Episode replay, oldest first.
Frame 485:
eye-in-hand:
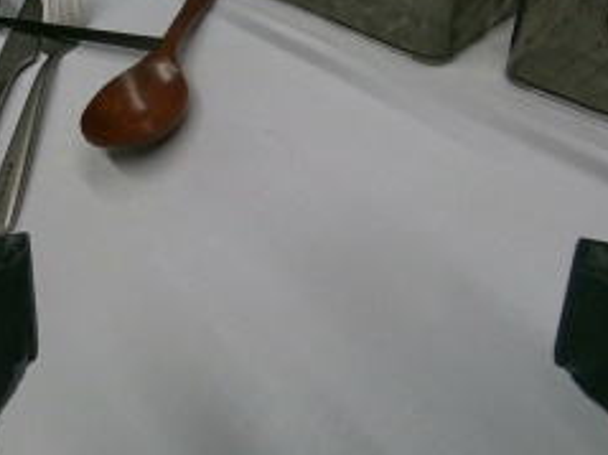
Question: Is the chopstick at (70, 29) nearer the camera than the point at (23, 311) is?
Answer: No.

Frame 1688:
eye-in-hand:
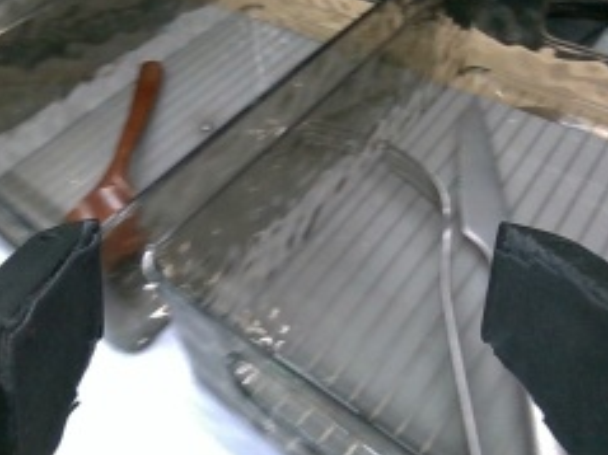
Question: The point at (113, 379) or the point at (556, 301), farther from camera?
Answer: The point at (113, 379).

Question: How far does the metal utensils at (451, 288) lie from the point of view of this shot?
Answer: ~249 mm.

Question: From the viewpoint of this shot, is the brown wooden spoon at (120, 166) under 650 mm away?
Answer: Yes.

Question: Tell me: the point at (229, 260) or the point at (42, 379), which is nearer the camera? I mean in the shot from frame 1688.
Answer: The point at (42, 379).

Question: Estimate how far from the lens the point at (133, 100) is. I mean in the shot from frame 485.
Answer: ~219 mm.

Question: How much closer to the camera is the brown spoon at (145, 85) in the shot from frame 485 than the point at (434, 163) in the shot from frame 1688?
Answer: 73 mm.

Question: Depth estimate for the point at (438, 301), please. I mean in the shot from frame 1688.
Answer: ~245 mm.

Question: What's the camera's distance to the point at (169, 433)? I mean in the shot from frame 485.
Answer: ~147 mm.

